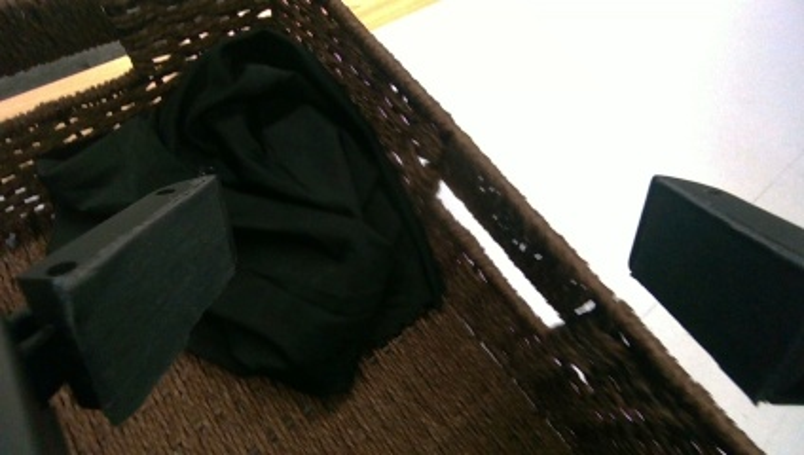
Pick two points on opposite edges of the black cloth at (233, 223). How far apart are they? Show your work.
True span ≈ 15.9 cm
Opposite edges: (158, 108), (343, 389)
Span in pixels = √((343 - 158)² + (389 - 108)²) = 336 px
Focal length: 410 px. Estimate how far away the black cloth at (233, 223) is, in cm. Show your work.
Depth = focal length × true span / span in pixels = 410 × 15.9 / 336 = 19.4 cm
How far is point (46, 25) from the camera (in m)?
0.176
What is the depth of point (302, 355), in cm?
17.9
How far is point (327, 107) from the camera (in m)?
0.207
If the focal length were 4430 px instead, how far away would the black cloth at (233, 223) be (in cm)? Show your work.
Depth = focal length × true span / span in pixels = 4430 × 15.9 / 336 = 209.6 cm
